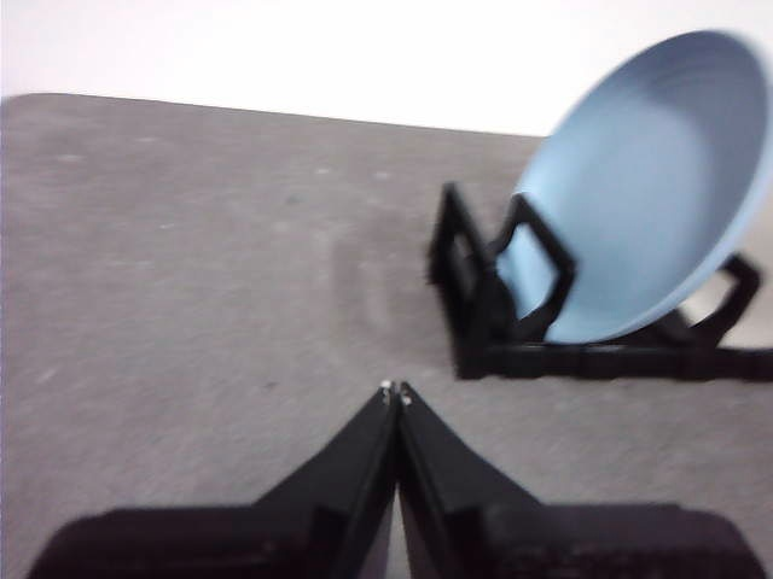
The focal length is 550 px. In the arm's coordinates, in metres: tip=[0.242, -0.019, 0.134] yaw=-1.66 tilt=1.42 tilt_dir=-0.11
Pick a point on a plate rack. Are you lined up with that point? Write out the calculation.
Plate rack: at (483, 300)
Going straight down, the gripper lands: below the picture
Gap right in the picture ≈ 0.057 m
Gap up in the picture ≈ 0.169 m
Picture right, in the arm's axes = (cos(yaw), sin(yaw)) = (cos(-1.66), sin(-1.66)) = (-0.089, -0.996)
Picture up, in the arm's axes = (-sin(yaw), cos(yaw)) = (0.996, -0.089)
Move = gap right × picture right + gap up × picture up = 0.057 × (-0.089, -0.996) + 0.169 × (0.996, -0.089) = (0.163, -0.072) m
Target = tip + move = (0.242, -0.019) + (0.163, -0.072) = (0.405, -0.091) m
Length of the move = √(0.163² + (-0.072)²) = 0.178 m
Lined up (within 0.02 m)? 0.178 ≥ 0.02, so no
